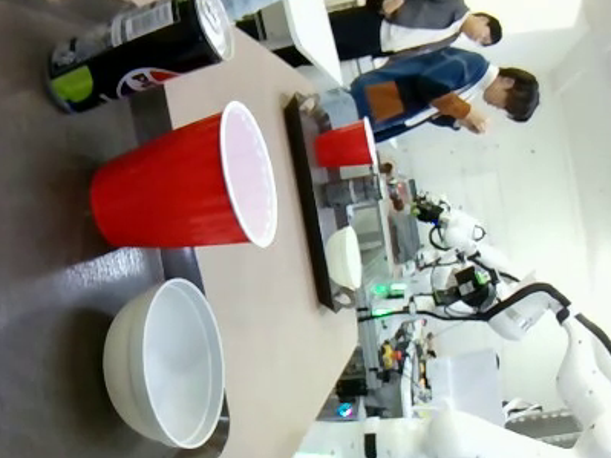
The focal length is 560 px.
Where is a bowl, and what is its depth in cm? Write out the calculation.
Location: (343, 259)
Edges: (338, 230), (348, 287)
Apparent span = √((348 - 338)² + (287 - 230)²) = 58 px
True span ≈ 10.7 cm
Distance from the camera = focal length · true span / apparent span = 560 · 10.7 / 58 = 103.3 cm
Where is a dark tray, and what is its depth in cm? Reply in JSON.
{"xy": [11, 282], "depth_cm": 28.5}
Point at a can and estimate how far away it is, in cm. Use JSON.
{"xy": [164, 40], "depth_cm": 29.2}
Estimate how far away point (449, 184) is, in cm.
492.9
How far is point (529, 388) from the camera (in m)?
4.129
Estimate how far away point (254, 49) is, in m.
0.795
